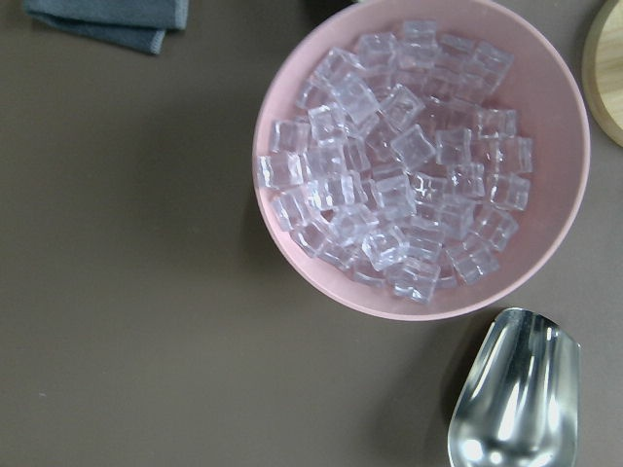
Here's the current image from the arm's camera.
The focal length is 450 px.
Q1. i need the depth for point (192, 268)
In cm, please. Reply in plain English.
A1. Measured from the camera, point (192, 268) is 38.7 cm away.

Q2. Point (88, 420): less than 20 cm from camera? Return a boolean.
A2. False

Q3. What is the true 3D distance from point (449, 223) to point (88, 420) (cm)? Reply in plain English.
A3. The segment joining point (449, 223) and point (88, 420) has a length of 35.8 cm.

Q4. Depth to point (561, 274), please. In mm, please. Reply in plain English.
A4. In camera coordinates, point (561, 274) has a depth of 369 mm.

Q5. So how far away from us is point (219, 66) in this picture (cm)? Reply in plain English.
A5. Point (219, 66) appears at a camera distance of 37.0 cm.

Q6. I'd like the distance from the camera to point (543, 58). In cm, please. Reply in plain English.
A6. Looking through the camera, point (543, 58) is about 26.8 cm away.

